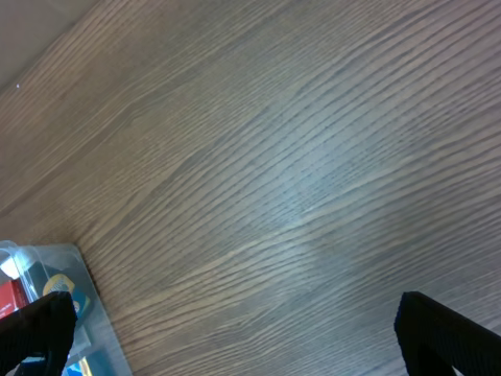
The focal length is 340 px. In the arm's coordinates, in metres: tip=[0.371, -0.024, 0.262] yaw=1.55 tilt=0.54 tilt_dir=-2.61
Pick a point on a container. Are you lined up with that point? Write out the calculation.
Container: at (30, 264)
Spot straight below the gripper: (310, 226)
Gap right in the picture ≈ -0.299 m
Gap up in the picture ≈ -0.046 m
Picture right, in the arm's axes = (cos(yaw), sin(yaw)) = (cos(1.55), sin(1.55)) = (0.021, 1.000)
Picture up, in the arm's axes = (-sin(yaw), cos(yaw)) = (-1.000, 0.021)
Move = gap right * picture right + gap up * picture up = -0.299 * (0.021, 1.000) + (-0.046) * (-1.000, 0.021) = (0.040, -0.300) m
Goal = tip + move = (0.371, -0.024) + (0.040, -0.300) = (0.411, -0.324) m
Distance to move = sqrt(0.040^2 + (-0.300)^2) = 0.303 m
Lined up (within 0.02 m)? 0.303 >= 0.02, so no
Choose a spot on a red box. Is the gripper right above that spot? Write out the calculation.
Red box: at (7, 299)
Spot straight below the gripper: (310, 226)
Gap right in the picture ≈ -0.335 m
Gap up in the picture ≈ -0.089 m
Picture right, in the arm's axes = (cos(yaw), sin(yaw)) = (cos(1.55), sin(1.55)) = (0.021, 1.000)
Picture up, in the arm's axes = (-sin(yaw), cos(yaw)) = (-1.000, 0.021)
Move = gap right * picture right + gap up * picture up = -0.335 * (0.021, 1.000) + (-0.089) * (-1.000, 0.021) = (0.082, -0.337) m
Goal = tip + move = (0.371, -0.024) + (0.082, -0.337) = (0.453, -0.361) m
Distance to move = sqrt(0.082^2 + (-0.337)^2) = 0.347 m
Lined up (within 0.02 m)? 0.347 >= 0.02, so no
